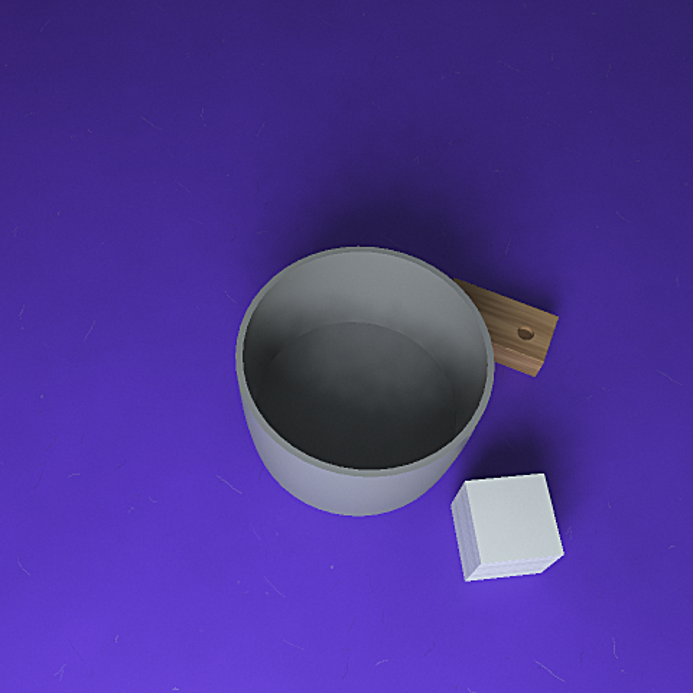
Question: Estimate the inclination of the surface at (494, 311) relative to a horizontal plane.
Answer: approximately 0 degrees

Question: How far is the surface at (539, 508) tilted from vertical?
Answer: approximately 90 degrees

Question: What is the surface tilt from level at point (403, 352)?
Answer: approximately 0 degrees

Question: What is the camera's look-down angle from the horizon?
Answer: approximately 62 degrees

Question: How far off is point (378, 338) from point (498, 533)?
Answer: approximately 0.127m

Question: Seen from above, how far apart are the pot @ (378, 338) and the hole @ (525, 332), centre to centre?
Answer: approximately 0.099m

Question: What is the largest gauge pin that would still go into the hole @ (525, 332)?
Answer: approximately 0.009m

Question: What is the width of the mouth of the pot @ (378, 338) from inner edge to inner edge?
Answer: approximately 0.109m

